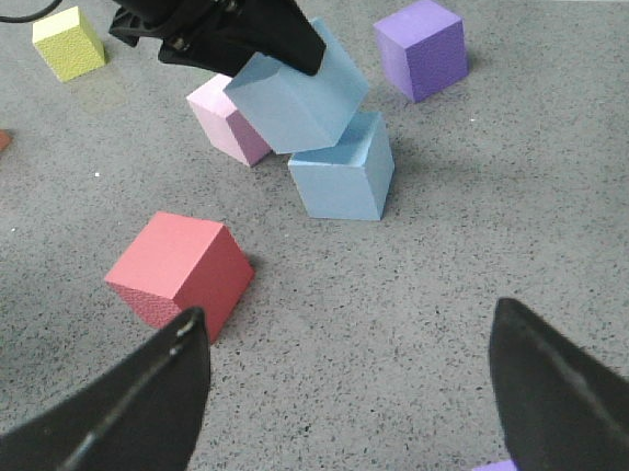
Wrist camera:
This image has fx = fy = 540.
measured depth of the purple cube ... 18 inches
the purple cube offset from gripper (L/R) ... right by 2 inches
